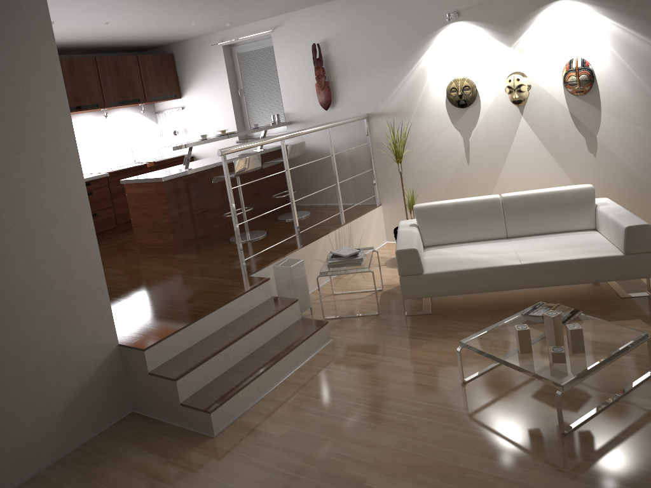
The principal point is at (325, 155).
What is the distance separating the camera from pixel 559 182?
5226mm

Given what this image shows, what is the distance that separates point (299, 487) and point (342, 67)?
4.51 meters

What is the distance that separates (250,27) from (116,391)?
4.65m

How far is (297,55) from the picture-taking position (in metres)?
6.64

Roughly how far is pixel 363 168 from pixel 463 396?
3502 mm

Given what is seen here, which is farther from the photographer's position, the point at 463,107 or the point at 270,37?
the point at 270,37

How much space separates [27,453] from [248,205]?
3625 mm

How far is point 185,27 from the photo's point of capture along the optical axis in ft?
21.1

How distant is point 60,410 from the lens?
3193 mm

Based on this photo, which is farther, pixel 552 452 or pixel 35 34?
pixel 35 34

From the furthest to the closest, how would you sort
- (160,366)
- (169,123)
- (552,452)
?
(169,123), (160,366), (552,452)

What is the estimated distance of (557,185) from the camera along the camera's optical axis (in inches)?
206

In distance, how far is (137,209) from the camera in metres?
5.76

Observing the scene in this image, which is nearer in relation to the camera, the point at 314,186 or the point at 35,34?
the point at 35,34

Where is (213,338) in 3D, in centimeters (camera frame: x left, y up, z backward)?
(75, -124, -374)

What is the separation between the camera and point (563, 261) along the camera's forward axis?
3954 mm

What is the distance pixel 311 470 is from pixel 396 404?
0.66m

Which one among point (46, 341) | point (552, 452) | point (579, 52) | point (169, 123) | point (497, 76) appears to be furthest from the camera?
point (169, 123)

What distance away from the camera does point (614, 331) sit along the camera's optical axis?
311cm

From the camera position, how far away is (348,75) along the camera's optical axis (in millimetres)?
6302

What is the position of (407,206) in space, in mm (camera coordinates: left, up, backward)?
(-825, -514, -5580)

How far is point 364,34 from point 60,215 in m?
3.84

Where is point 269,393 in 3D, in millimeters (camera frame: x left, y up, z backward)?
(356, -1506, -3521)
